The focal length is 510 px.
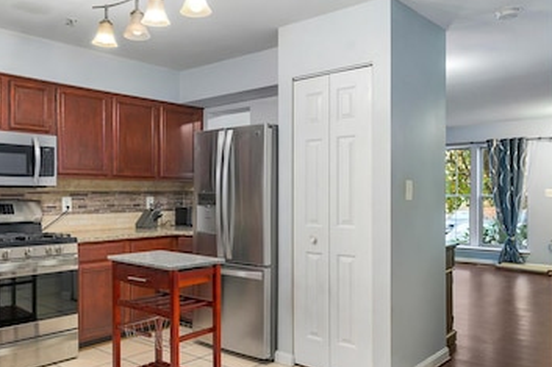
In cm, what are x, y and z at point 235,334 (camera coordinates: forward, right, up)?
(389, -32, -117)

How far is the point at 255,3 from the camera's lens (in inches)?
135

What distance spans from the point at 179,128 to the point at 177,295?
2734mm

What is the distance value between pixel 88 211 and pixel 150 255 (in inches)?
74.9

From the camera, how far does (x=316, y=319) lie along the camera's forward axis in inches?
141

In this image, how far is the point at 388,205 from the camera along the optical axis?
10.8 ft

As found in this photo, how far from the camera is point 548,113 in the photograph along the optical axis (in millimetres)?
8476

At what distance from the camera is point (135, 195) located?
507 centimetres

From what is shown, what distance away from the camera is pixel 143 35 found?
2.78 metres

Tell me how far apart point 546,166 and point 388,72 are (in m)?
6.52

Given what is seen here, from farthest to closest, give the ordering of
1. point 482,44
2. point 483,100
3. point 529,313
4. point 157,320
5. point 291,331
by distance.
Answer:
point 483,100 > point 529,313 > point 482,44 > point 291,331 > point 157,320

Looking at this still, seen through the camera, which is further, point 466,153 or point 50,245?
point 466,153

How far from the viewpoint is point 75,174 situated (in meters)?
4.20

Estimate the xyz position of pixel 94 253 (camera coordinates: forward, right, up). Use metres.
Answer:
(3.99, -1.47, -0.57)

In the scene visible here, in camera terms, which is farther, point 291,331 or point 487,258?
point 487,258

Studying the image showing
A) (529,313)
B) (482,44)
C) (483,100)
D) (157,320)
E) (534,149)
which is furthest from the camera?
(534,149)

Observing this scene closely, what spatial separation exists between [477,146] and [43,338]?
27.0 feet

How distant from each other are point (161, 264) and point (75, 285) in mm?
1462

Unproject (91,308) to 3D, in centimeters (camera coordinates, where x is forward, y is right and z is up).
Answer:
(395, -149, -101)

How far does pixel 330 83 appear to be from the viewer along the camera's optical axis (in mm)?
3593

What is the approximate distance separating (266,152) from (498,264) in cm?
654

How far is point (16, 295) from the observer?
11.1ft
